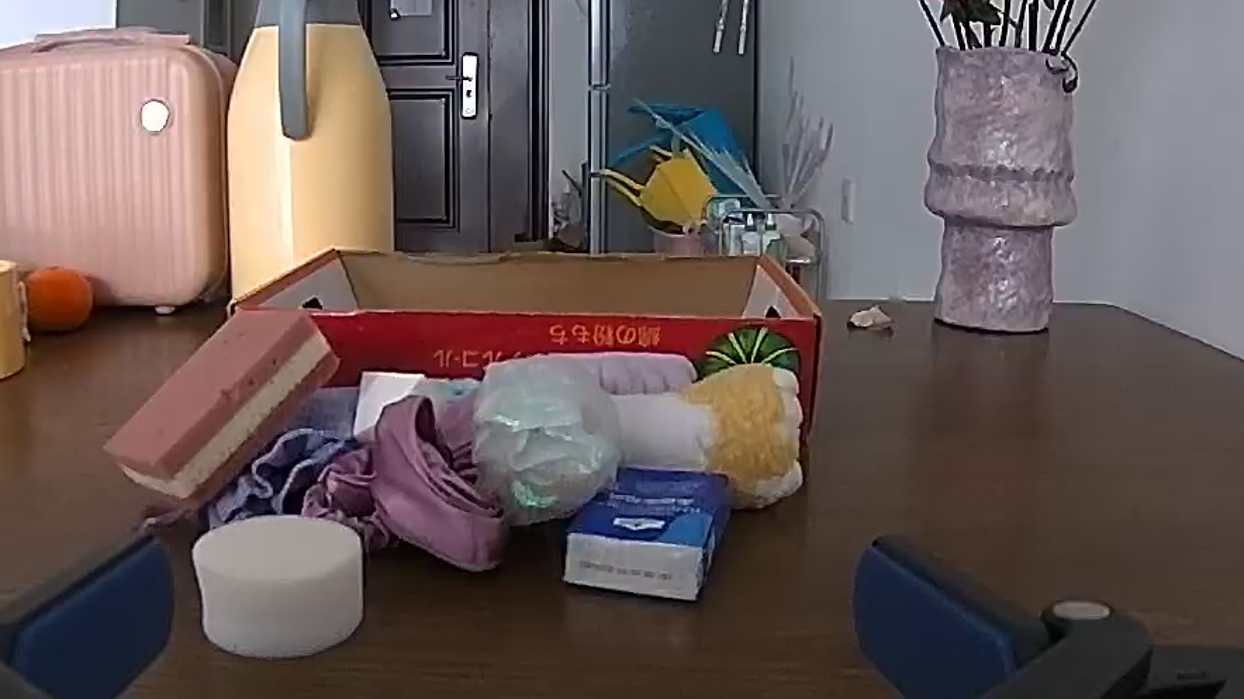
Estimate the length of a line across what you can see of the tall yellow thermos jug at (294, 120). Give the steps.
Physical span ≈ 13.0 cm
Endpoints: (230, 123), (389, 118)
Apparent span = √((389 − 230)² + (123 − 118)²) = 159 px
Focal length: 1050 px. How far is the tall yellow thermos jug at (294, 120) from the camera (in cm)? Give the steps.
Distance = focal length × physical span ÷ apparent span = 1050 × 13.0 ÷ 159 = 85.8 cm
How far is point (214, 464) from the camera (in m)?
0.43
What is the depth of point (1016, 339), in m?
0.78
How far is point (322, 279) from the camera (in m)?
0.74
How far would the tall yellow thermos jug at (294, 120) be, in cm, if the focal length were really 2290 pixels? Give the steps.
Distance = focal length × physical span ÷ apparent span = 2290 × 13.0 ÷ 159 = 187.2 cm
